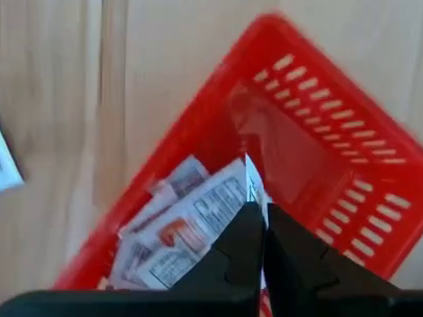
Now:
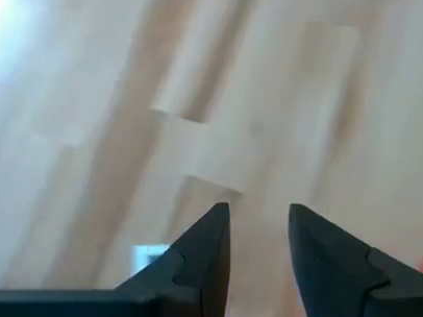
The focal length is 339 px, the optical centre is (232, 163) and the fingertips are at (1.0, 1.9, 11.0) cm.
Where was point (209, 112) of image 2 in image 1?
out of view
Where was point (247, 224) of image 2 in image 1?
[16, 43]
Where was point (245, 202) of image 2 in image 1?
[3, 7]
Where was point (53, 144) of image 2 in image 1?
out of view
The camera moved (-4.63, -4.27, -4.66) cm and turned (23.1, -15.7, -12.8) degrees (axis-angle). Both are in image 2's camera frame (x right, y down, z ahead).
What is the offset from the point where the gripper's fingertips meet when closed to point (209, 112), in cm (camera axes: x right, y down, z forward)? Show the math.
Same point in image 1: out of view, so can't triangulate
Depth by eye ≈ 26.0 cm
Right of the camera = (x - centre x) * depth / focal length = (209 - 232) * 26.0 / 339 = -1.8 cm
Down from the camera = (y - centre y) * depth / focal length = (112 - 163) * 26.0 / 339 = -3.9 cm
From the fingertips = (right, down, depth) - fingertips = (-1.8, -3.9, 26.0) - (1.0, 1.9, 11.0) = (-2.8, -5.8, 15.0) cm
If I closed now, would that point be between the fingertips? no
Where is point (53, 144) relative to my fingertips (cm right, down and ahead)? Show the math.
Same point in image 1: out of view, so can't triangulate
Depth by eye ≈ 26.2 cm
Right of the camera ≈ -14.0 cm
Down from the camera ≈ -1.4 cm
From the fingertips = (right, down, depth) - fingertips = (-14.0, -1.4, 26.2) - (1.0, 1.9, 11.0) = (-15.0, -3.3, 15.2) cm
If I closed now, would that point be between the fingertips? no
